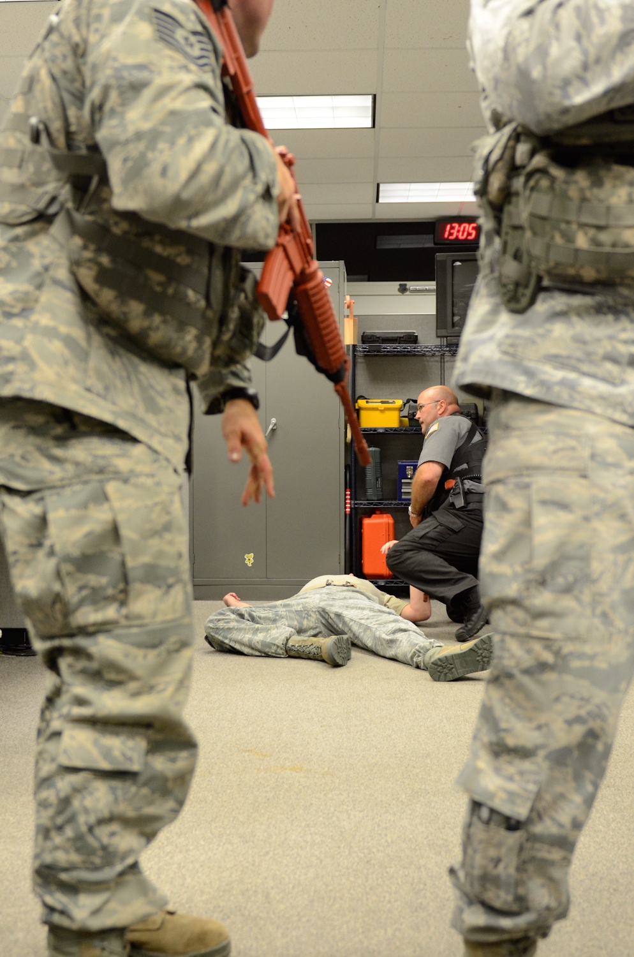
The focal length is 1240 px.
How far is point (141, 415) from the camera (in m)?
2.608
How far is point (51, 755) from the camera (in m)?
2.567
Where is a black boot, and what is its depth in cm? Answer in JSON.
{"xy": [471, 615], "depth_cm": 484.2}
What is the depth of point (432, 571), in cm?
483.3
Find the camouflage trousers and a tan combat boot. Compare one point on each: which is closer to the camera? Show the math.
Camouflage trousers: pixel (319, 625), depth: about 455.5 cm
Tan combat boot: pixel (459, 660), depth: about 402.4 cm
Depths: 402.4 < 455.5
Answer: tan combat boot
